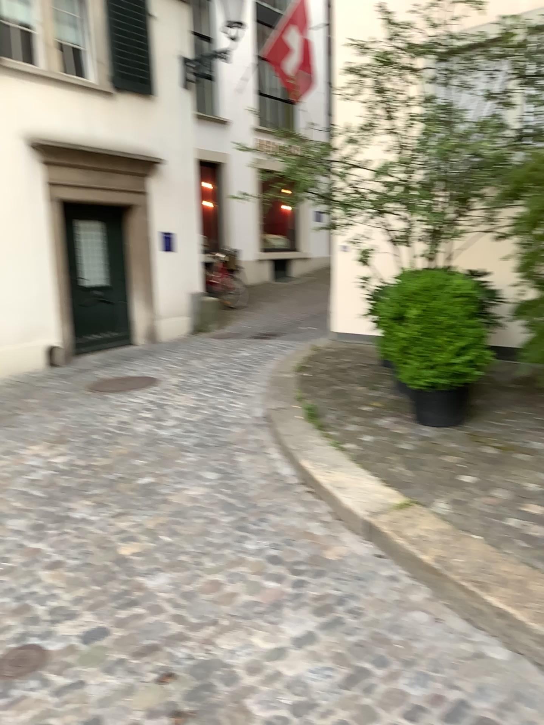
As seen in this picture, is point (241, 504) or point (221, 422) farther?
point (221, 422)

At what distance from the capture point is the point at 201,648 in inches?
87.0

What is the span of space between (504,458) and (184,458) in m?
2.04

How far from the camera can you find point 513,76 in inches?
162

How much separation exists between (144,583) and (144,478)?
3.89 ft

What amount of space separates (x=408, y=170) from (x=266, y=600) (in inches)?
102

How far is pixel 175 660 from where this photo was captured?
215 cm

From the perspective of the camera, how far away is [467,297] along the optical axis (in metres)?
4.08

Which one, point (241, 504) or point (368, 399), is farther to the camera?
point (368, 399)

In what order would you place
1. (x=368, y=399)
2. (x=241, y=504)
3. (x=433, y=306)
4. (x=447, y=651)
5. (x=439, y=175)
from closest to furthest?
(x=447, y=651) → (x=241, y=504) → (x=439, y=175) → (x=433, y=306) → (x=368, y=399)

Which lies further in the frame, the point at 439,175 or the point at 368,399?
the point at 368,399

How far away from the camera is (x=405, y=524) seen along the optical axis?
2.90m

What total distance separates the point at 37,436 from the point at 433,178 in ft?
11.1

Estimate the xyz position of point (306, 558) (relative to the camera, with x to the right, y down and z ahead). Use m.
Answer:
(0.15, 0.92, 2.82)

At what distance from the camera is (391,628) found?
232 centimetres

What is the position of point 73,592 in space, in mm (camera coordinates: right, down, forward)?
(-845, 981, 2564)

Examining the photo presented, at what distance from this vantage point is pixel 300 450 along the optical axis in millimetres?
4020

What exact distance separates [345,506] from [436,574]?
2.46 feet

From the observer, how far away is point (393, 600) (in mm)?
2502

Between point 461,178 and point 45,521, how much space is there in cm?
312

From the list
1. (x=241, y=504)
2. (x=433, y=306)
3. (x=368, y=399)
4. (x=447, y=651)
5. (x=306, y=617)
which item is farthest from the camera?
(x=368, y=399)

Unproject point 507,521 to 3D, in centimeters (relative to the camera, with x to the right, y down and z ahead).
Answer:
(110, 75, 283)

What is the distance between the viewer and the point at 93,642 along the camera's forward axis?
2248 millimetres
